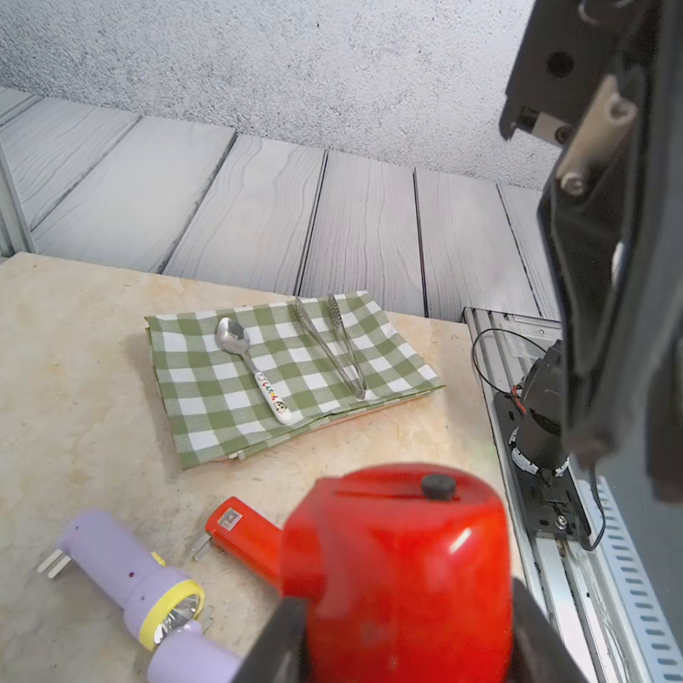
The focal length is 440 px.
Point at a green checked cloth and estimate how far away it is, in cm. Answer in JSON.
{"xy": [215, 401], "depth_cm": 47.2}
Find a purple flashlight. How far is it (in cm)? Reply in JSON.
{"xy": [122, 568], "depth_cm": 31.4}
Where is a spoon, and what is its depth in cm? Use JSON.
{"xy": [250, 366], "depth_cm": 51.8}
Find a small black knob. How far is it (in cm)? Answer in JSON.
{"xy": [437, 487], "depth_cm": 7.7}
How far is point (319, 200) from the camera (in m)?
0.665
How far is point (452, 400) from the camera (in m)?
0.565
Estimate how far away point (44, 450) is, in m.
0.404
